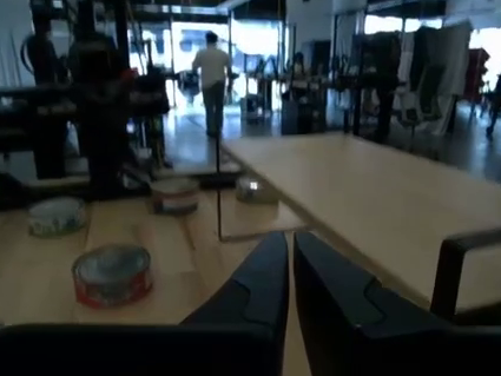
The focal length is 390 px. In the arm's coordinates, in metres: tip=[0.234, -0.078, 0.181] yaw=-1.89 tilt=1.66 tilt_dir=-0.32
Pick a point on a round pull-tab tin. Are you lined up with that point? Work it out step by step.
Round pull-tab tin: pixel (110, 269)
Where the gripper would land if lowered vertically: below the image
Gap right in the image ~ -0.165 m
Gap up in the image ~ 0.274 m
Image right, in the arm's axes = (cos(yaw), sin(yaw)) = (cos(-1.89), sin(-1.89)) = (-0.314, -0.949)
Image up, in the arm's axes = (-sin(yaw), cos(yaw)) = (0.949, -0.314)
Move = gap right * image right + gap up * image up = -0.165 * (-0.314, -0.949) + 0.274 * (0.949, -0.314) = (0.312, 0.071) m
Target = tip + move = (0.234, -0.078) + (0.312, 0.071) = (0.546, -0.007) m
Length of the move = sqrt(0.312**2 + 0.071**2) = 0.320 m
Lined up (within 0.02 m)? 0.320 >= 0.02, so no
